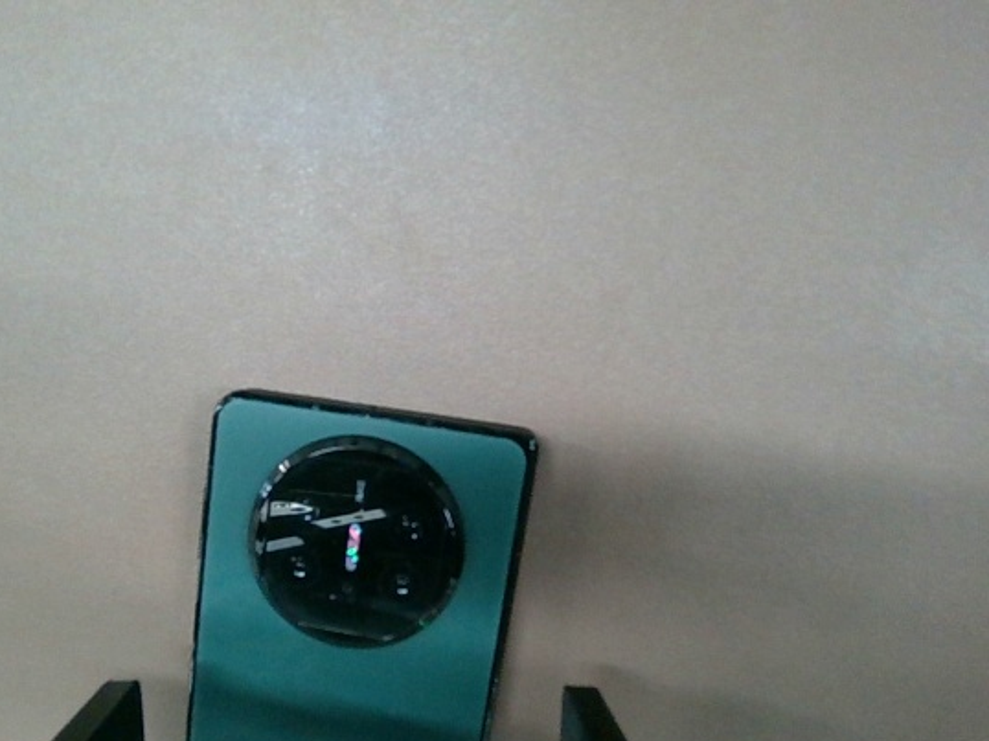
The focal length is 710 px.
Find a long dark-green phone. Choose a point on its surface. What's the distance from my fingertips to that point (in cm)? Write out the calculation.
Where the fingertips would meet: pixel (358, 703), depth ≈ 16.4 cm
Long dark-green phone: pixel (346, 642), depth ≈ 16.1 cm
Forward = object depth - fingertip depth = 16.1 - 16.4 = -0.3 cm
Right of the fingertips ≈ -0.3 cm
Down from the fingertips ≈ -1.5 cm
Distance = √(forward² + right² + down²) = √((-0.3)² + (-0.3)² + (-1.5)²) = 1.6 cm
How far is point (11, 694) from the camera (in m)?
0.185
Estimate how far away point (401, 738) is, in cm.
16.8
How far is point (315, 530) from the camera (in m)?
0.156
